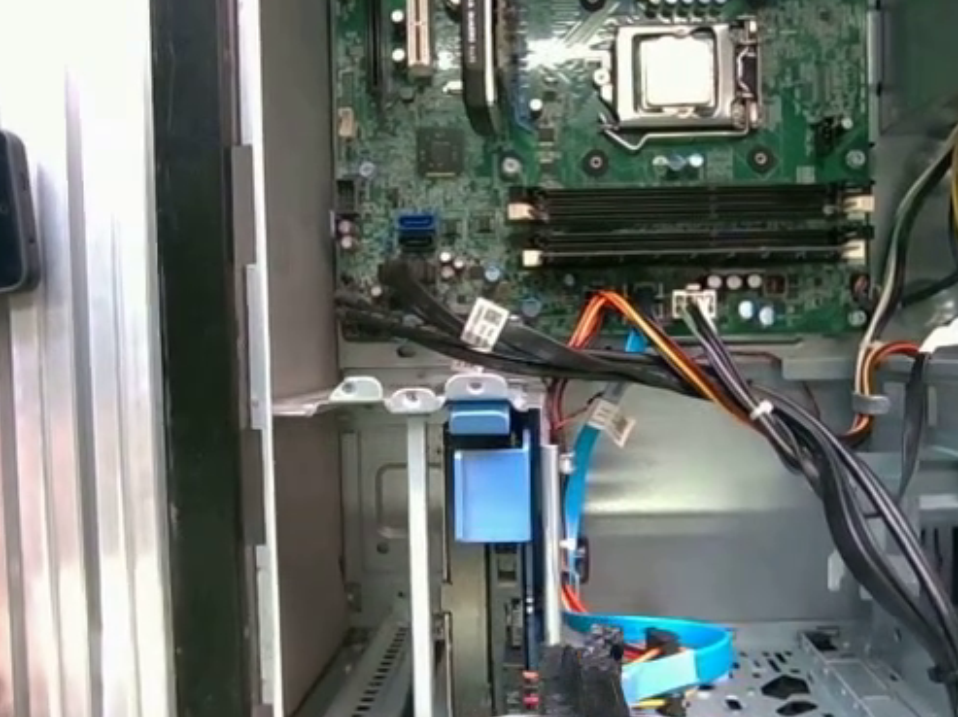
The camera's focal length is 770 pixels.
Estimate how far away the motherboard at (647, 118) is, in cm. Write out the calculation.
Real size ≈ 24.1 cm
Edges: (337, 118), (867, 118)
Apparent size = 867 - 337 = 530 px
Depth = focal length · real size / apparent size = 770 · 24.1 / 530 = 35.0 cm
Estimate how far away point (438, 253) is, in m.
0.353
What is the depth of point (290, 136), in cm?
30.0
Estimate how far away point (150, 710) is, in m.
0.389
